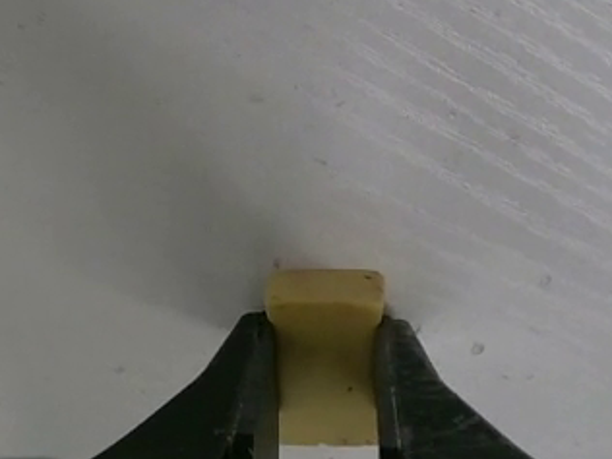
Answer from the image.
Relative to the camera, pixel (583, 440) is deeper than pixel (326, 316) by 21 millimetres.
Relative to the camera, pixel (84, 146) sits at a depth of 135 millimetres.
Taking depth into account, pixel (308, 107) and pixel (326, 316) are 37 millimetres apart.
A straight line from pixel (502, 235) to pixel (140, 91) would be 68 millimetres long.
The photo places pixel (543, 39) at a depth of 121 millimetres.
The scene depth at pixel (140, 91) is 130 millimetres.
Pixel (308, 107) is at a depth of 129 millimetres.
